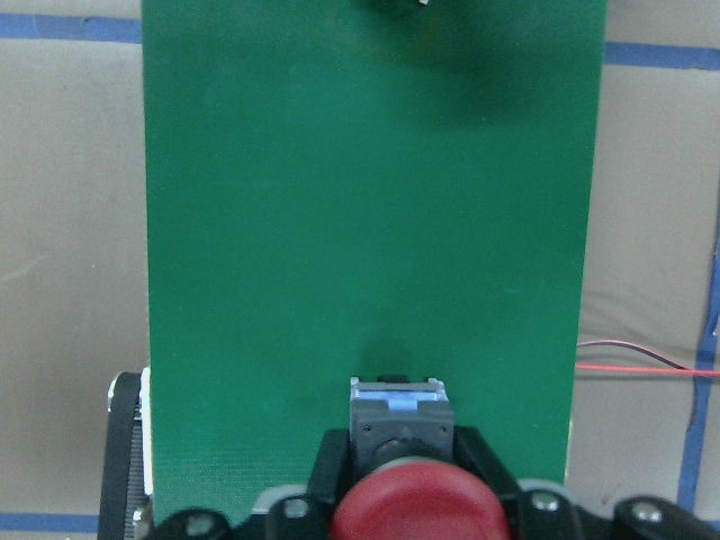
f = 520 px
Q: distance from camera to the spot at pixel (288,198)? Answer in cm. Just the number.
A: 17.1
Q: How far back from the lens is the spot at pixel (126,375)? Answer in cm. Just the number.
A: 21.8
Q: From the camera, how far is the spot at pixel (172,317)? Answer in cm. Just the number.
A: 17.5
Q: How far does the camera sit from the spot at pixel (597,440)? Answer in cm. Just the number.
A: 26.4
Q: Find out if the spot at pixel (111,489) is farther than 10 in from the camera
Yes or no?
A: no
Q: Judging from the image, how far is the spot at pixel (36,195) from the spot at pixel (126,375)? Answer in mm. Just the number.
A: 97
